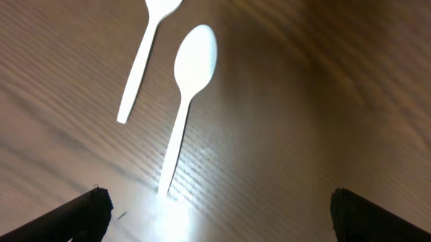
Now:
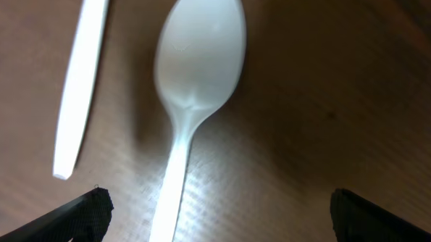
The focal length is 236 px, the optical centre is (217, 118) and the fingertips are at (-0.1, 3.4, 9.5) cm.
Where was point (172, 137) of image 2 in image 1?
[179, 102]
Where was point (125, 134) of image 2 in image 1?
[155, 101]
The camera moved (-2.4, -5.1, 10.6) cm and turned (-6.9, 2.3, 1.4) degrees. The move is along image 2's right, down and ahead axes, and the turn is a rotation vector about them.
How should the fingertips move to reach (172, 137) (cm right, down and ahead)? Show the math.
In image 1: (179, 102)
Lens distortion: small
Without the rotation = (179, 102) rotated by (6.9, -2.3, -1.4) degrees = (168, 74)
Parallax in y = 74 - 137 = -63 px
Pixels from centre = 74 - 118 = -44 px
Depth = (focal length * move down - pixels from centre * move ahead) / parallax = (236 * (-5.1) - (-44) * 10.6) / (-63) = (-1203.6 - (-466.4)) / (-63) = -737.2 / (-63) = 11.7 cm
Right of the camera = (x - centre x) * depth / focal length = (172 - 217) * 11.7 / 236 = -2.2 cm
Down from the camera = (y - centre y) * depth / focal length = (137 - 118) * 11.7 / 236 = 0.9 cm
Offset = (right, down, depth) - fingertips = (-2.2, 0.9, 11.7) - (-0.1, 3.4, 9.5) = (-2.1, -2.5, 2.2) cm
If I closed now, would that point be between the fingertips? no
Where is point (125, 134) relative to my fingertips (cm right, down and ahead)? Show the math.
In image 1: (155, 101)
Lens distortion: small
Without the rotation = (155, 101) rotated by (6.9, -2.3, -1.4) degrees = (143, 73)
Parallax in y = 73 - 134 = -61 px
Pixels from centre = 73 - 118 = -45 px
Depth = (focal length * move down - pixels from centre * move ahead) / parallax = (236 * (-5.1) - (-45) * 10.6) / (-61) = (-1203.6 - (-477)) / (-61) = -726.6 / (-61) = 11.9 cm
Right of the camera = (x - centre x) * depth / focal length = (125 - 217) * 11.9 / 236 = -4.6 cm
Down from the camera = (y - centre y) * depth / focal length = (134 - 118) * 11.9 / 236 = 0.8 cm
Offset = (right, down, depth) - fingertips = (-4.6, 0.8, 11.9) - (-0.1, 3.4, 9.5) = (-4.5, -2.6, 2.4) cm
If I closed now, would that point be between the fingertips? no
